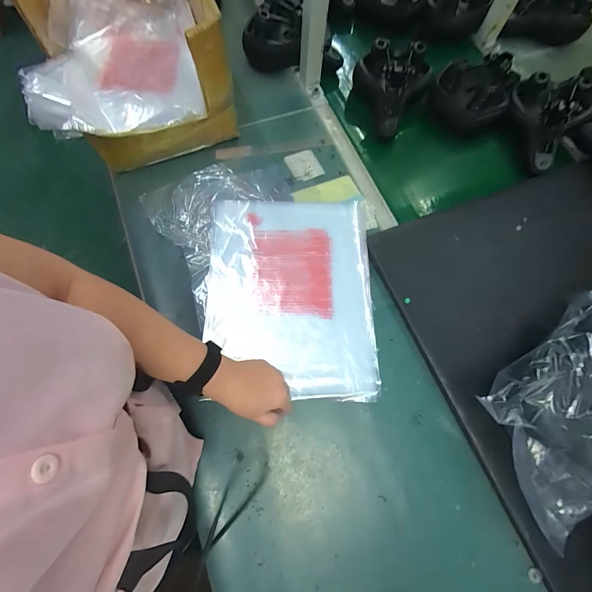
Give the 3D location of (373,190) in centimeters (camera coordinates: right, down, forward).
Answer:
(17.5, -23.7, 66.6)

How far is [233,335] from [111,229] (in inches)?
56.63

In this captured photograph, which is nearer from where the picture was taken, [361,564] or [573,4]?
[361,564]

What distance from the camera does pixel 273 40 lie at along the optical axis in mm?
690

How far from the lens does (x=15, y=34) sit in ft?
4.446

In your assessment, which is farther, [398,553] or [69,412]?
[398,553]

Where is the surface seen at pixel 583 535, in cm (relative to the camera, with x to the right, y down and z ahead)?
(41.6, 34.7, 43.0)

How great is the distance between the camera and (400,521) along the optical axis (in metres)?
0.462

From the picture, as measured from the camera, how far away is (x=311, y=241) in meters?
0.619

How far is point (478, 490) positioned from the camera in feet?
1.563

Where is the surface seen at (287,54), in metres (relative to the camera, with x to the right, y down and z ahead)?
(-0.022, -0.585, 0.720)

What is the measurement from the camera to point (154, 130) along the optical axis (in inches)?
22.56

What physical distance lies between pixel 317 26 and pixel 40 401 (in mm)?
854

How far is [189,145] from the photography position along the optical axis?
25.70 inches

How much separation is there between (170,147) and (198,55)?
7.30 inches

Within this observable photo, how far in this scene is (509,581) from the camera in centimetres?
43.8

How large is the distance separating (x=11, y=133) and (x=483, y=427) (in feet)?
6.980

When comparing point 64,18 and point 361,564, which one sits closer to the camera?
point 361,564

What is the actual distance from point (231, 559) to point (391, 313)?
1.539ft

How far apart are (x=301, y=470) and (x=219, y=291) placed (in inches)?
13.46

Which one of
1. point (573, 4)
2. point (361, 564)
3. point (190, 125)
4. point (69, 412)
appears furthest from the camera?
point (573, 4)

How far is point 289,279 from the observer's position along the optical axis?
586 mm

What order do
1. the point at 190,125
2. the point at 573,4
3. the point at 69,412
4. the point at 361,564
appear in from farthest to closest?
the point at 573,4, the point at 190,125, the point at 361,564, the point at 69,412
